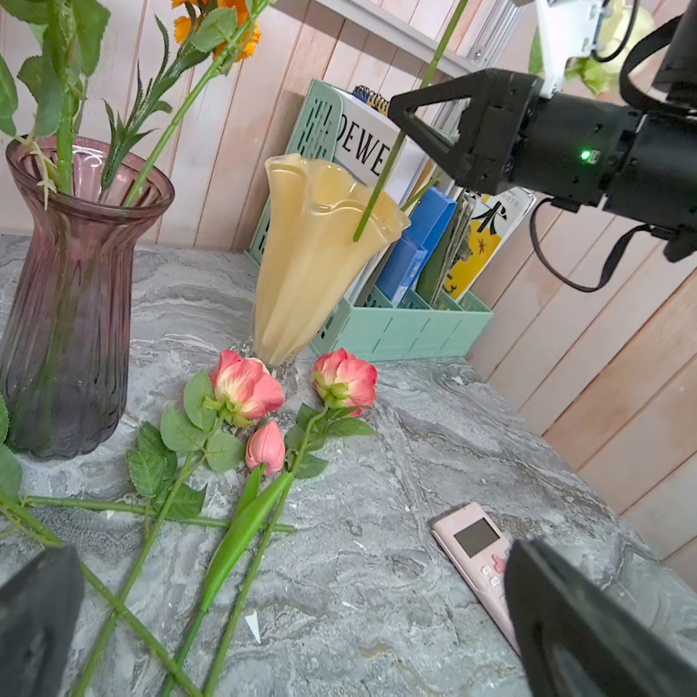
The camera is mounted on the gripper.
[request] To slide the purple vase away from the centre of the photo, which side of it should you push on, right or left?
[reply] Right.
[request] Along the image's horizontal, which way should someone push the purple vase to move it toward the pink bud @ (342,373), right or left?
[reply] Right.
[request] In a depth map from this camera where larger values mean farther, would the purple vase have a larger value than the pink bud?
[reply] No.
